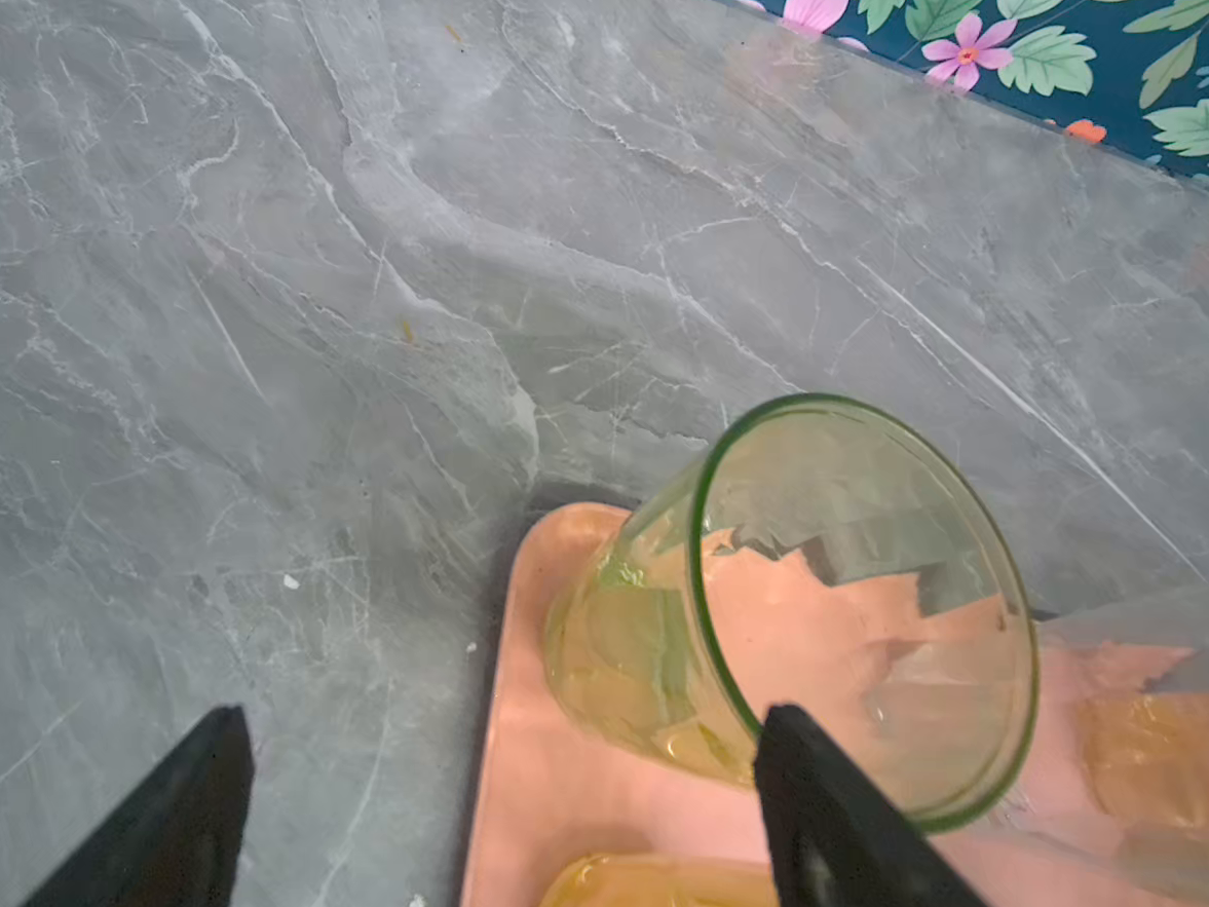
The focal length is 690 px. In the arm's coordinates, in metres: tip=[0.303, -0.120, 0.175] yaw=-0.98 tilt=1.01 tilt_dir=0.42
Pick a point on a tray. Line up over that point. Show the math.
Tray: at (568, 797)
Spot straight below the gripper: (372, 766)
Offset right in the picture ~ 0.068 m
Offset up in the picture ~ -0.010 m
Picture right, in the arm's axes = (cos(yaw), sin(yaw)) = (cos(-0.98), sin(-0.98)) = (0.557, -0.830)
Picture up, in the arm's axes = (-sin(yaw), cos(yaw)) = (0.830, 0.557)
Move = offset right * picture right + offset up * picture up = 0.068 * (0.557, -0.830) + (-0.010) * (0.830, 0.557) = (0.030, -0.062) m
Target = tip + move = (0.303, -0.120) + (0.030, -0.062) = (0.333, -0.182) m
Distance to move = sqrt(0.030**2 + (-0.062)**2) = 0.069 m
Lined up before the move (within 0.02 m)? 0.069 >= 0.02, so no
